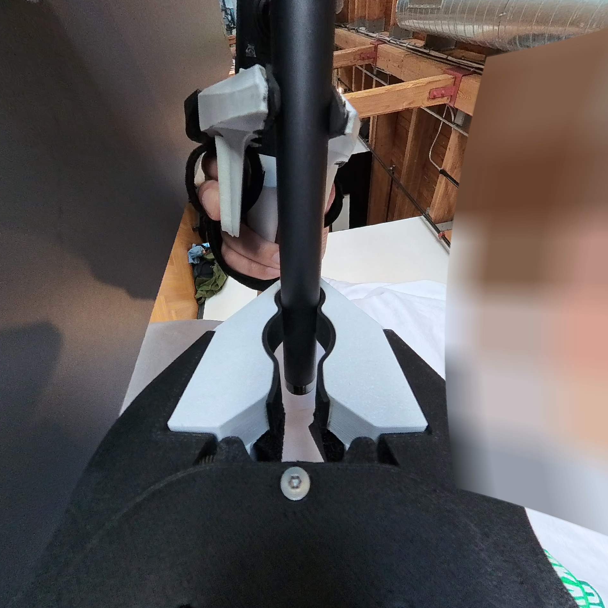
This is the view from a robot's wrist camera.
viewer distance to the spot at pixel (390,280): 278.7 cm
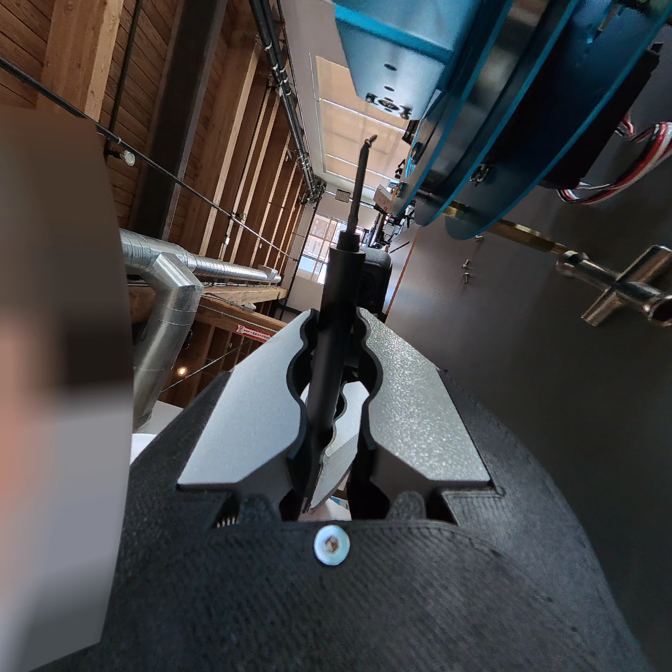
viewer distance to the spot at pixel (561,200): 14.2 cm
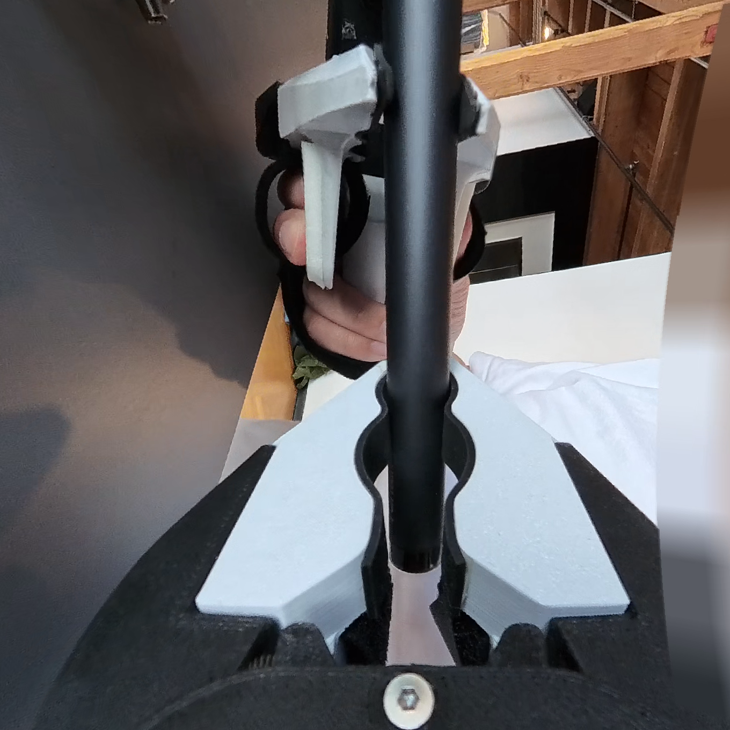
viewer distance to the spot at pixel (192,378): 14.5 cm
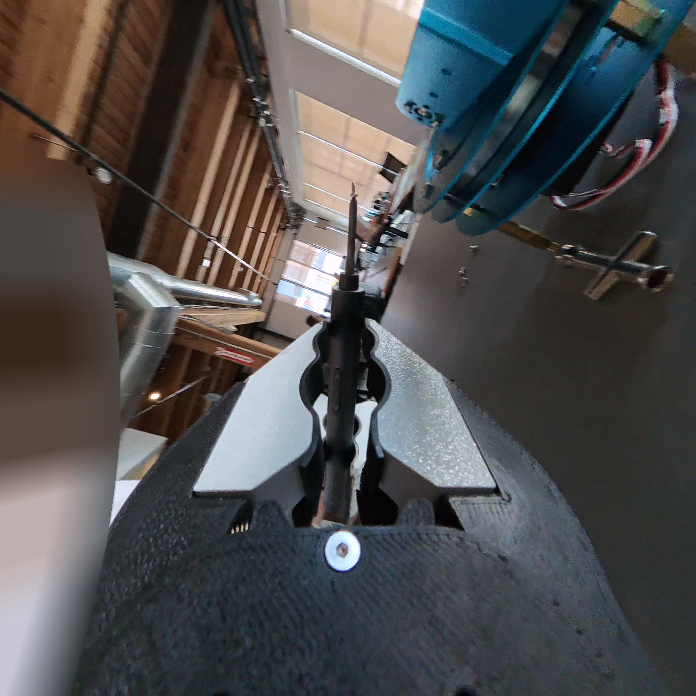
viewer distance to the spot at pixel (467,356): 19.6 cm
